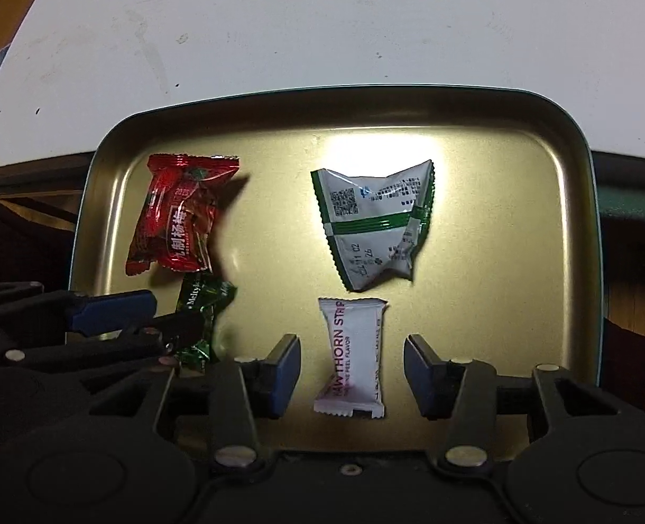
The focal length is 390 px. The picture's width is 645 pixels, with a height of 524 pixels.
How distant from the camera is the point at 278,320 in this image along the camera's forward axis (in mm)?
223

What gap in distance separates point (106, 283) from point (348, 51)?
0.23m

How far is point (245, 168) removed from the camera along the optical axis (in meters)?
0.24

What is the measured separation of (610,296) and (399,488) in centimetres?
54.8

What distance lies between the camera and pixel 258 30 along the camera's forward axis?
26.5cm

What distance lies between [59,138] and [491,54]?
1.227 ft

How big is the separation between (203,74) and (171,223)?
5.41 inches

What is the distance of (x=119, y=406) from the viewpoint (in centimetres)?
7.6

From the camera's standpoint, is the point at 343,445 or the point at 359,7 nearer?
the point at 343,445

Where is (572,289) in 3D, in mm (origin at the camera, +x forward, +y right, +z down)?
(184, 135, 16)

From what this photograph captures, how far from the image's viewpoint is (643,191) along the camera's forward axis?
0.23 m

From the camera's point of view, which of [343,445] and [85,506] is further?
[343,445]

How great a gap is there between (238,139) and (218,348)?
13.2 cm

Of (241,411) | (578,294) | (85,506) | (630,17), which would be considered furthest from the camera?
(630,17)

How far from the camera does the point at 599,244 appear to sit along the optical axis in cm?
15.7

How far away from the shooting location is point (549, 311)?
0.618 ft

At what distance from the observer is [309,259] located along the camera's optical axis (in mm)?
224

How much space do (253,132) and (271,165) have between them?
0.088ft

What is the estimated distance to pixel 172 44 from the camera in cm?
28.3

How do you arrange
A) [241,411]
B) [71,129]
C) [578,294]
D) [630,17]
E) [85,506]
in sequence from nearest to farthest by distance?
[85,506] < [241,411] < [578,294] < [630,17] < [71,129]

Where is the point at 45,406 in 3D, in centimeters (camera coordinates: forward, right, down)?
(8.1, -7.4, 3.9)

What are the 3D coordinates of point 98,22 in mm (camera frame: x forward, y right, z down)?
(319, -251, -255)

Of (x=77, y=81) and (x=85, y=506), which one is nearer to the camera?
(x=85, y=506)
